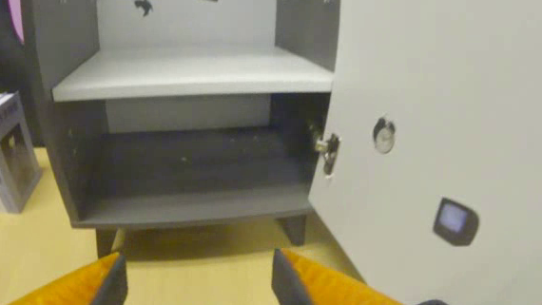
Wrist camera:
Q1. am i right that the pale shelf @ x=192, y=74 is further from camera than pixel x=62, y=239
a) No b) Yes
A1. a)

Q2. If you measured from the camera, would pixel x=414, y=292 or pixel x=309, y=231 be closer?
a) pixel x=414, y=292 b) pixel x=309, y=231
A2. a)

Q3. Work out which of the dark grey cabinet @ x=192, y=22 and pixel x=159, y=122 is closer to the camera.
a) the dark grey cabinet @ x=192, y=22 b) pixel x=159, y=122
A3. a)

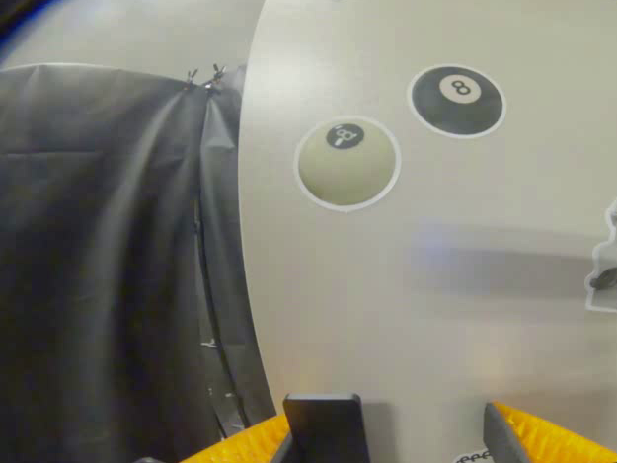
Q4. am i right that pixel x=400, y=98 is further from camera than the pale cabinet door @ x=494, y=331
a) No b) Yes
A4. b)

